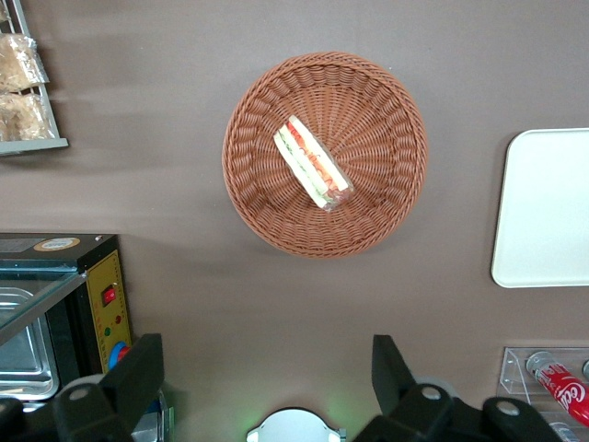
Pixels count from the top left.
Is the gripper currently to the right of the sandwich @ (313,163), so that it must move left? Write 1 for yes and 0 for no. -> 0
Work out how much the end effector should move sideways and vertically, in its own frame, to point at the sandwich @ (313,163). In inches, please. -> right 1.4 inches; up 3.2 inches
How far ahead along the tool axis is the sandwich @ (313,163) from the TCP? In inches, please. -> approx. 12.8 inches
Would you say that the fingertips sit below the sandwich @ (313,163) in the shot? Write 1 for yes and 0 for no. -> 1
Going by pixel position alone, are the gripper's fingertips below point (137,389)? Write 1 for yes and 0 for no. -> 0
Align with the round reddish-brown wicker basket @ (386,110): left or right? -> right
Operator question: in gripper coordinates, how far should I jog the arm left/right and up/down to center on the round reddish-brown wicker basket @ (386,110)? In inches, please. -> right 5.7 inches; up 6.2 inches
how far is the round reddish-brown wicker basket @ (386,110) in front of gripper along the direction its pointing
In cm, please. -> approx. 38.3 centimetres
